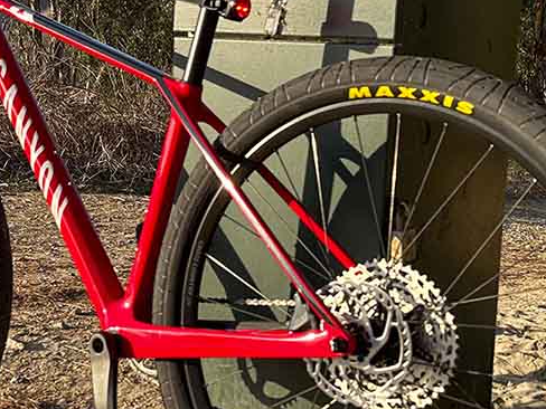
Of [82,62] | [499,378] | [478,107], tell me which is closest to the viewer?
[478,107]

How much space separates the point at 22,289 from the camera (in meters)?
4.78

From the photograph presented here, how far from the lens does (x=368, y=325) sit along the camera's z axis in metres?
1.96

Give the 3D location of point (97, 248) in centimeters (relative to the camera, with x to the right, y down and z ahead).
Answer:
(-40, 10, 241)

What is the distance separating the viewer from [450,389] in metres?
2.59

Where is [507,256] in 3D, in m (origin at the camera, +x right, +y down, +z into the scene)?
(1.41, 0.31, 6.51)

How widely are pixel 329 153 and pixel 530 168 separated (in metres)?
0.69

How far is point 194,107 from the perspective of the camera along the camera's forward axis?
220 centimetres

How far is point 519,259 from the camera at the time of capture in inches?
252

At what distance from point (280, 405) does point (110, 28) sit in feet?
63.0

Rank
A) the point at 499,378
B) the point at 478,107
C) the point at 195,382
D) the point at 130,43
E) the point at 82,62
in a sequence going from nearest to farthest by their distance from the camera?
the point at 478,107 < the point at 195,382 < the point at 499,378 < the point at 82,62 < the point at 130,43

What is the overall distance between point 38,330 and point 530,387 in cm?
184

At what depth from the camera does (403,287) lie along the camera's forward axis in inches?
77.0

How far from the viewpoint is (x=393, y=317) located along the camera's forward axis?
1.95 m

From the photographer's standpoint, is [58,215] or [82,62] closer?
[58,215]

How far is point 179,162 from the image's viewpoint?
2.26 metres

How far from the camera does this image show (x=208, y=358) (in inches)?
91.3

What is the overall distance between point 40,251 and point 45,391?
8.08 ft

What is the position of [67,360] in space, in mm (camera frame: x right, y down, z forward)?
(-719, 546, 3692)

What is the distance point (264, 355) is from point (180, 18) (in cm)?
104

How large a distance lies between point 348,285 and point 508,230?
5.99 m

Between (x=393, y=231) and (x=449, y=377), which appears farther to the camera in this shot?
(x=393, y=231)

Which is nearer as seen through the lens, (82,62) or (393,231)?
(393,231)
